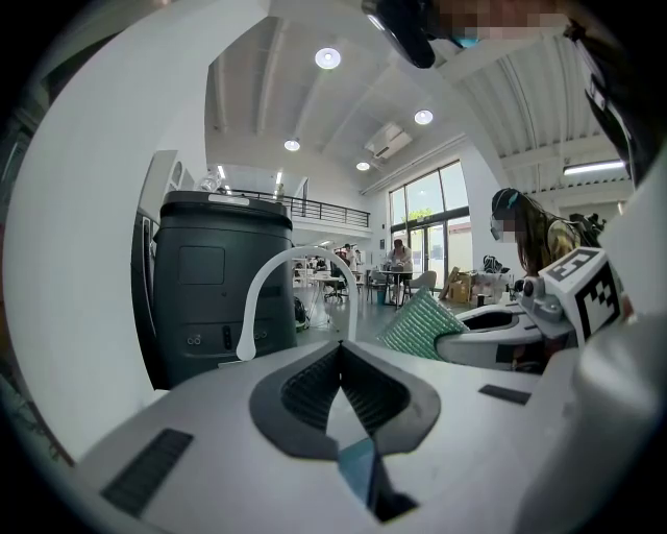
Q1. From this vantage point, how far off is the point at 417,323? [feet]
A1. 0.5 feet

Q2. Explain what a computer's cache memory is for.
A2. Cache memory keeps frequently used data close to the processor so that it can be reached faster than from main memory.

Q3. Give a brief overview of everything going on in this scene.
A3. A wide fisheye view from a gripper shows a large black container on the left, a curved white tube in front of it and a shiny green textured item near the middle. On the right is a person with long hair, close to a white device carrying black-and-white square markers. Further back, other people are around tables near tall windows, with a railed upper level above.

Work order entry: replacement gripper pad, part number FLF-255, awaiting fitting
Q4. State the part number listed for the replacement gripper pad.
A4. The part number listed for the replacement gripper pad is FLF-255.

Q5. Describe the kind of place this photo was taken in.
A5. It is a bright, open indoor workspace with white walls, a high ceiling and large windows.

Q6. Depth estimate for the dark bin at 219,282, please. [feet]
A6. 1.5 feet

